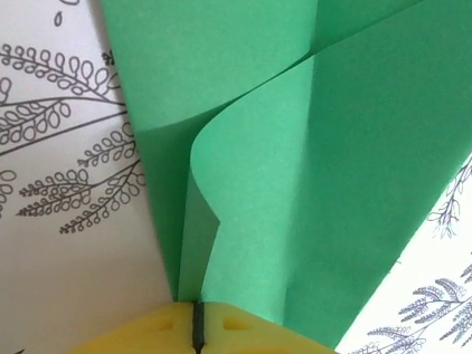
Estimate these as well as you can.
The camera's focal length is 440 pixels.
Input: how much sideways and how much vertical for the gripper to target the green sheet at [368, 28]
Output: Right by 1.3 in / up by 2.3 in
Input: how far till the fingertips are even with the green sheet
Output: About 0.7 in
